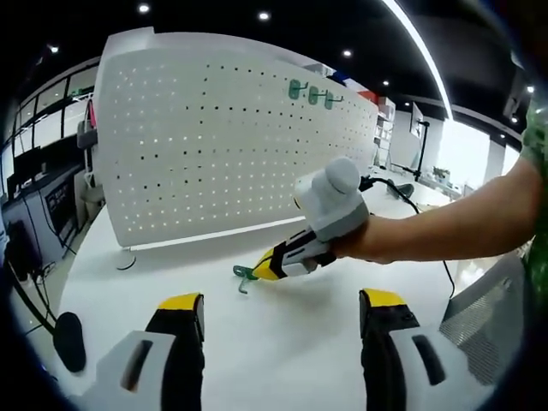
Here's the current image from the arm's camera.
nearest pick (the surface at x=358, y=89, the surface at x=228, y=280)	The surface at x=228, y=280
more remote of the surface at x=169, y=326 and the surface at x=354, y=68	The surface at x=354, y=68
the surface at x=164, y=217 depth (from camera)	29 centimetres
the surface at x=209, y=151 camera depth	29 centimetres
lens-to-surface at x=188, y=299 distance	9 centimetres
straight-line distance the surface at x=164, y=217 to the surface at x=188, y=299	26 centimetres
